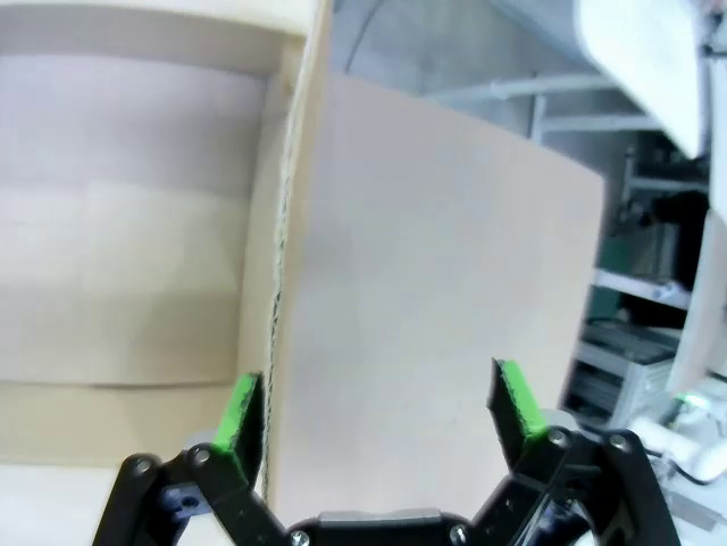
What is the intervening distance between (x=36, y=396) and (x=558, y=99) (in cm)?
204.4

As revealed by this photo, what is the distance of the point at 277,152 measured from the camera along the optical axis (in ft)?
0.91

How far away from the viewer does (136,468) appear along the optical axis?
91 mm

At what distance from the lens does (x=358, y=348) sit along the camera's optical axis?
0.38 meters

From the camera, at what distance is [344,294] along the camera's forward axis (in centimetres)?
35.6

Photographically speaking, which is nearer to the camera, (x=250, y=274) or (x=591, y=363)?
(x=250, y=274)

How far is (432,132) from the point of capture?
363 millimetres

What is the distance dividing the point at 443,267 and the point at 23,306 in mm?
369

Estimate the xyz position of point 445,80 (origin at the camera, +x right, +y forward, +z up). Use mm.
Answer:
(294, 1350, 720)

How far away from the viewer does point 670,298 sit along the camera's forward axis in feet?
3.39

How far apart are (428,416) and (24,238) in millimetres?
420

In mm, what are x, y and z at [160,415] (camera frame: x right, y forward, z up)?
(-164, 295, -108)

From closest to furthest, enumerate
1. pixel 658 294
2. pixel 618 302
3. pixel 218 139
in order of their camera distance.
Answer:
pixel 218 139
pixel 658 294
pixel 618 302

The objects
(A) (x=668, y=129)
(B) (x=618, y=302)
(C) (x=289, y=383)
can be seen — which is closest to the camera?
(C) (x=289, y=383)

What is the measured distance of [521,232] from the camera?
17.58 inches

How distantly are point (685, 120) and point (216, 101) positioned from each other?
3.067ft

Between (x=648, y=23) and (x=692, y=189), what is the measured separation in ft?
5.27

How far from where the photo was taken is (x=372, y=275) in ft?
1.20

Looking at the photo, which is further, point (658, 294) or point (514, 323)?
point (658, 294)

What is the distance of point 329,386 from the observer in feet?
1.21

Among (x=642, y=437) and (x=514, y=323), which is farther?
(x=642, y=437)

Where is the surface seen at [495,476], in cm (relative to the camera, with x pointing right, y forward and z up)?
(19.2, 53.9, -28.4)

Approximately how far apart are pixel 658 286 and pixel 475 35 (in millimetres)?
1121
